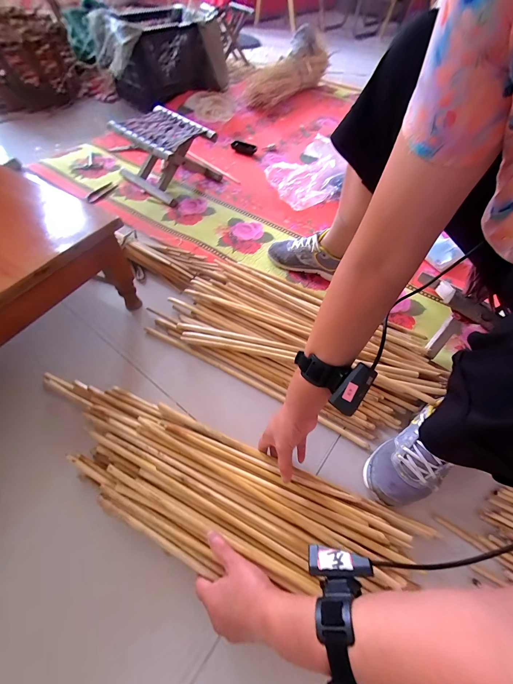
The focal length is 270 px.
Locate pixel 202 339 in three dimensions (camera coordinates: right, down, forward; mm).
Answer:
(-118, -4, 588)

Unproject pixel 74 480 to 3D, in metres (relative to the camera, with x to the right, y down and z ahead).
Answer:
(-0.422, 0.322, 0.619)

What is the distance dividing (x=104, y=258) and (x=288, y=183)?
680 millimetres

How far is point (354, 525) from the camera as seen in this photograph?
1.314 ft

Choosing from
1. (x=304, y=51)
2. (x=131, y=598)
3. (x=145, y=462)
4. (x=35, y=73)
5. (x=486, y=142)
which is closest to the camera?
(x=486, y=142)

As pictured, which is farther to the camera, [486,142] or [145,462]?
[145,462]

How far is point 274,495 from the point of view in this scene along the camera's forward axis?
42.5 centimetres

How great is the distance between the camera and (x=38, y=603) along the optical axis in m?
0.502

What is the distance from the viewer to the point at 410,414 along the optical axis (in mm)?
536

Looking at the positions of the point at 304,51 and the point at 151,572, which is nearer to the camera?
the point at 151,572

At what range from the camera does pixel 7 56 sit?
970 millimetres

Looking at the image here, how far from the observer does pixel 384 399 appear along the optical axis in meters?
0.528

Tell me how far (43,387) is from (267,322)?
0.485 meters

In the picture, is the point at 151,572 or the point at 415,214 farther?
the point at 151,572

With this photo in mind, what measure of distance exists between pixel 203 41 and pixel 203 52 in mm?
37

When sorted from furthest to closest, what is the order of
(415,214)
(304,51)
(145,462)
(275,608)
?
1. (304,51)
2. (145,462)
3. (275,608)
4. (415,214)

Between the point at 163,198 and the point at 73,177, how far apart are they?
358 millimetres

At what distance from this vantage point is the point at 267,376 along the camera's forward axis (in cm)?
56.9

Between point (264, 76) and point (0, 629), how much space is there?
2.074m

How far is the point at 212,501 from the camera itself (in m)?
0.408

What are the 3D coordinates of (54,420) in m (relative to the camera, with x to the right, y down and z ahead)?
(-0.446, 0.172, 0.589)

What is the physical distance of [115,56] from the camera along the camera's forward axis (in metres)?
1.069

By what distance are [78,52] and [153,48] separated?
37.8cm
